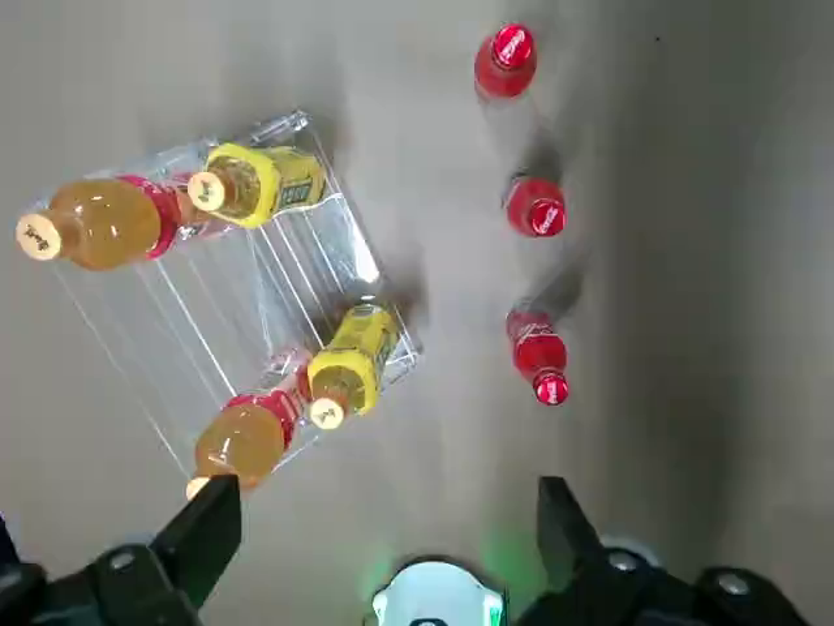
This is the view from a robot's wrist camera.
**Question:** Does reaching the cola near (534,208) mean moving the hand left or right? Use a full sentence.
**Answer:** In the photo, the cola near (534,208) is found to the right of the gripper.

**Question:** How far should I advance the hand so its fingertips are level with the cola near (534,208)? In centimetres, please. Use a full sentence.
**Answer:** Along where the gripper points, the separation between its tips and the cola near (534,208) is 25.1 centimetres.

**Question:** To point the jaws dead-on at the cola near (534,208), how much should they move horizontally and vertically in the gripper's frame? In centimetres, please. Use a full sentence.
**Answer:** To line the gripper up with the cola near (534,208) in its own frame, it should move 9.3 centimetres to the right and 10.7 centimetres up.

